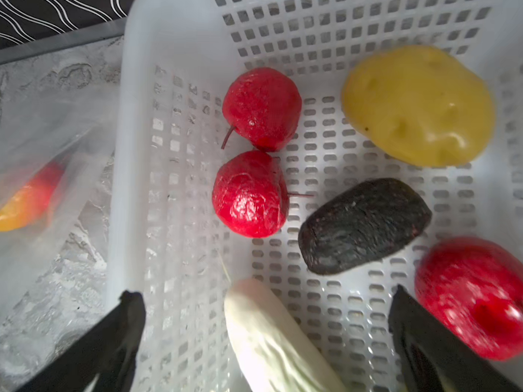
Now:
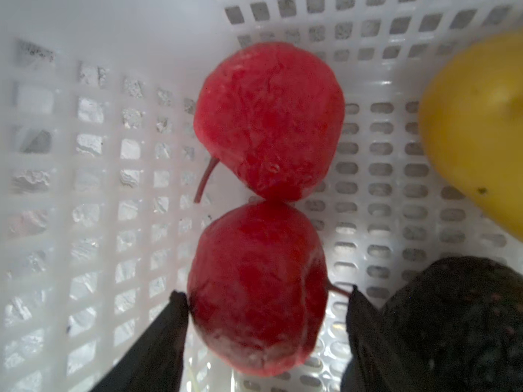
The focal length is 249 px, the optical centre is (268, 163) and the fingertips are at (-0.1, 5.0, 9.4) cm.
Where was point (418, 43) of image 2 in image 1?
[338, 61]
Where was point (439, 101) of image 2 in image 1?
[347, 89]
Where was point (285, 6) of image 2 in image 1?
[267, 47]
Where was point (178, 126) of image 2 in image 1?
[212, 111]
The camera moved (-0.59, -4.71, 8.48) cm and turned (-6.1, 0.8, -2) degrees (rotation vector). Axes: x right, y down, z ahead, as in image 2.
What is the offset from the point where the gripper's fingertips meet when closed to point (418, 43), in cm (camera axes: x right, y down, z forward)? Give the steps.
Same point in image 1: (338, 61)
Lens distortion: small
Corrected for the turn = (338, 61) rotated by (6.1, -0.8, 2) degrees = (342, 32)
Disparity in x = 342 - 418 = -76 px
Pixels from centre = 342 - 268 = 74 px
Depth = (focal length * move right - pixels from centre * move ahead) / disparity = (249 * (-0.59) - 74 * 8.48) / (-76) = (-146.91 - 627.52) / (-76) = -774.43 / (-76) = 10.2 cm
Right of the camera ≈ 6.2 cm
Down from the camera ≈ -4.6 cm
From the fingertips = (right, down, depth) - fingertips = (6.2, -4.6, 10.2) - (-0.1, 5.0, 9.4) = (6.3, -9.6, 0.8) cm
Would closing now pinch that exact spot? no
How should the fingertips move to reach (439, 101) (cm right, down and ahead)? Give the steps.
Same point in image 1: (347, 89)
Lens distortion: small
Corrected for the turn = (347, 89) rotated by (6.1, -0.8, 2) degrees = (349, 62)
Disparity in x = 349 - 439 = -90 px
Pixels from centre = 349 - 268 = 81 px
Depth = (focal length * move right - pixels from centre * move ahead) / disparity = (249 * (-0.59) - 81 * 8.48) / (-90) = (-146.91 - 686.88) / (-90) = -833.79 / (-90) = 9.3 cm
Right of the camera = (x - centre x) * depth / focal length = (439 - 268) * 9.3 / 249 = 6.4 cm
Down from the camera = (y - centre y) * depth / focal length = (101 - 163) * 9.3 / 249 = -2.3 cm
From the fingertips = (right, down, depth) - fingertips = (6.4, -2.3, 9.3) - (-0.1, 5.0, 9.4) = (6.5, -7.3, -0.1) cm
Would closing now pinch that exact spot? no
